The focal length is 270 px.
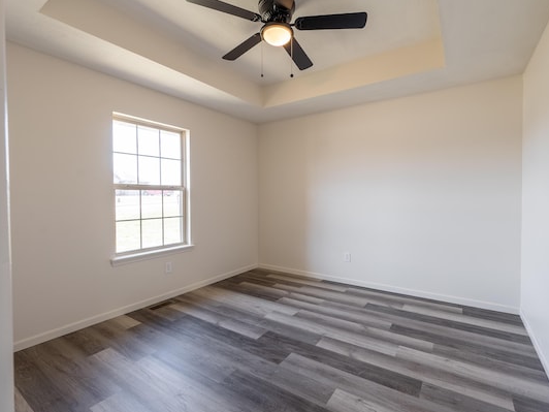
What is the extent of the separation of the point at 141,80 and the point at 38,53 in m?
0.78

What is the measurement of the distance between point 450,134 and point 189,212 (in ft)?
10.5

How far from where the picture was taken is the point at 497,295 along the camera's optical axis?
8.75ft

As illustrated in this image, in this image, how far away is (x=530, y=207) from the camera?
223 cm

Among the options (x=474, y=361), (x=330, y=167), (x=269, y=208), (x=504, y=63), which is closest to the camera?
(x=474, y=361)

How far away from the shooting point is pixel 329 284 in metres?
3.59

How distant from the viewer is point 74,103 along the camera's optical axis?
7.95ft

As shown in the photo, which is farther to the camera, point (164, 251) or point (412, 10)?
point (164, 251)

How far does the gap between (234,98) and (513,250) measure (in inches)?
134

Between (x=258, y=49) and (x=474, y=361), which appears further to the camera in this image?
(x=258, y=49)

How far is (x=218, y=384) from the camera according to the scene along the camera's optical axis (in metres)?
1.78

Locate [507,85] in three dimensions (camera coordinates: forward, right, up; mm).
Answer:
(2555, 2323, 1206)

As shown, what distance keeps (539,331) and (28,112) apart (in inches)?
171

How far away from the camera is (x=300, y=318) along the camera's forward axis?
8.66ft

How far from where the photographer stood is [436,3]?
1979 millimetres

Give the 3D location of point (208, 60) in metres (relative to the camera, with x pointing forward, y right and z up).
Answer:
(2.84, -0.69, 1.56)

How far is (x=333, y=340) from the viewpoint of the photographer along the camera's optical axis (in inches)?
88.7

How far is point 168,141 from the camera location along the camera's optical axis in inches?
129

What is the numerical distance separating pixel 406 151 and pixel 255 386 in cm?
285

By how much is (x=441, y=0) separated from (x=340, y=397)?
2.58 metres

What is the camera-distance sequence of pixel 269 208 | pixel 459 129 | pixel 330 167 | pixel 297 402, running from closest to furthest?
1. pixel 297 402
2. pixel 459 129
3. pixel 330 167
4. pixel 269 208

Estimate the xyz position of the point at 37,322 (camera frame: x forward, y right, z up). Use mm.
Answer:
(2259, -1933, -951)

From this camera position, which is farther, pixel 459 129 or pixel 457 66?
pixel 459 129
